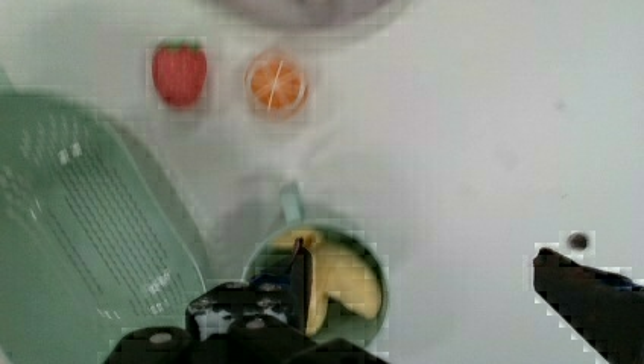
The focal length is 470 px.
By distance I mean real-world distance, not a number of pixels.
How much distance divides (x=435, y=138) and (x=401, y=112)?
0.126ft

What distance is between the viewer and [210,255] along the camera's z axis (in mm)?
429

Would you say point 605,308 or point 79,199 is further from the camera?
point 79,199

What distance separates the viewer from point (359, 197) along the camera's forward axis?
16.73 inches

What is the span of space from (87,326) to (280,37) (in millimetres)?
317

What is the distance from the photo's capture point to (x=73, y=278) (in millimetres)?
426

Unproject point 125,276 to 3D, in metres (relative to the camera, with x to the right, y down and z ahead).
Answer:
(-0.186, 0.091, 0.428)

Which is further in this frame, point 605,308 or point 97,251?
point 97,251

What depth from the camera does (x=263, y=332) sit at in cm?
9.7

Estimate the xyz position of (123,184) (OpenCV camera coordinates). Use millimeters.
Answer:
(-188, 7, 429)

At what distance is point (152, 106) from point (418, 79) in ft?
0.808

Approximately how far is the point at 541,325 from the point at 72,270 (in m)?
0.423

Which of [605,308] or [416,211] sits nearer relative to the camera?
[605,308]

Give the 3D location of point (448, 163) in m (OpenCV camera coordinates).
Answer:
(0.108, -0.012, 0.424)

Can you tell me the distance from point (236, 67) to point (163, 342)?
37.3 centimetres

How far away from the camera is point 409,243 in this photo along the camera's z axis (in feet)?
1.382

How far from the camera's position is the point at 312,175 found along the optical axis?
42.9 cm

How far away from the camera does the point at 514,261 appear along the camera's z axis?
41.8 centimetres

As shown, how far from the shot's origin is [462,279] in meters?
0.418

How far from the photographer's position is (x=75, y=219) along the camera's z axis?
428 mm

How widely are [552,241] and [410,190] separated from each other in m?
0.132
